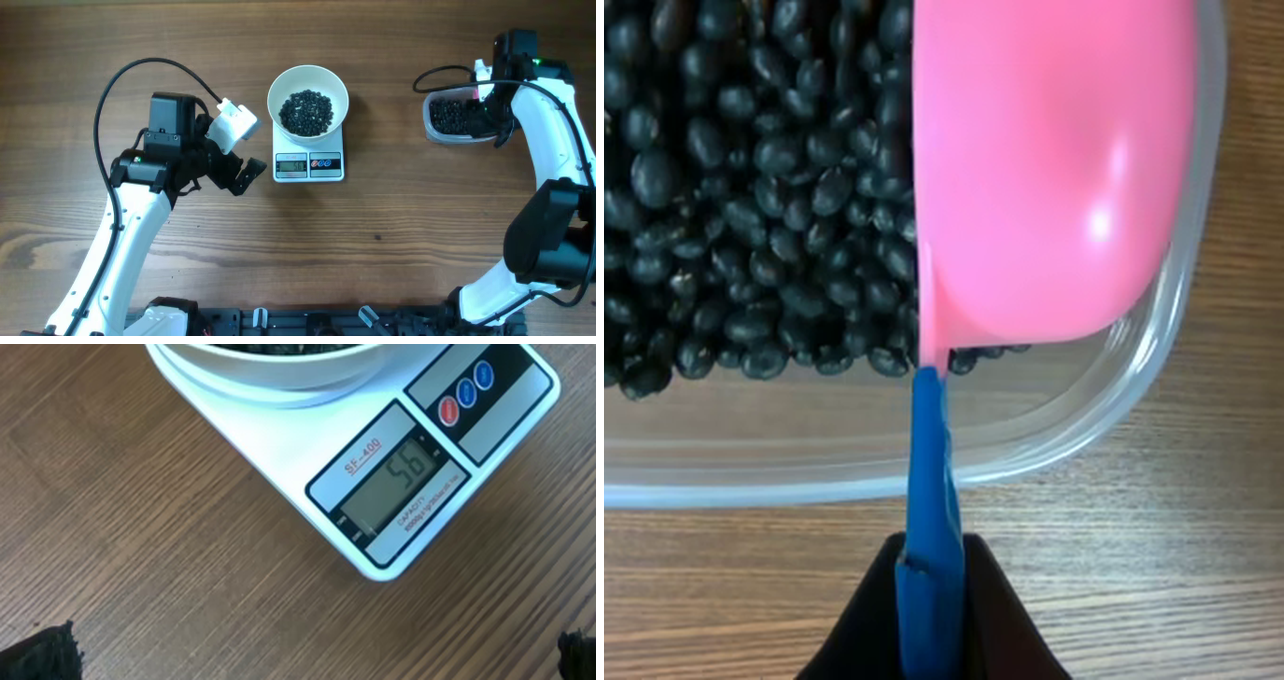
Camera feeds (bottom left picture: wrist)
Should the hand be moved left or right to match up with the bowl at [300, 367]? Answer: left
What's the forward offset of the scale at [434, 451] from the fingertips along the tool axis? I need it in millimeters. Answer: 170 mm
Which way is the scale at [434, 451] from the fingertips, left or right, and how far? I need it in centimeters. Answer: 5.2 cm right
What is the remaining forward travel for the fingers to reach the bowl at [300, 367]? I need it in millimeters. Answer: 109 mm
